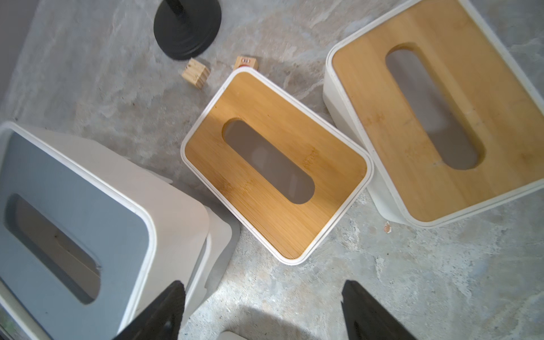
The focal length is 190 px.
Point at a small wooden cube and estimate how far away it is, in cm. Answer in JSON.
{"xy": [195, 73], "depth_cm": 28.7}
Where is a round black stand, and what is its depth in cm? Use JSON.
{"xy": [187, 20], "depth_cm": 30.2}
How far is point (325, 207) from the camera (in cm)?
18.2
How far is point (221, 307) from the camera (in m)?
0.26
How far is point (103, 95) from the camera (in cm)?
34.9
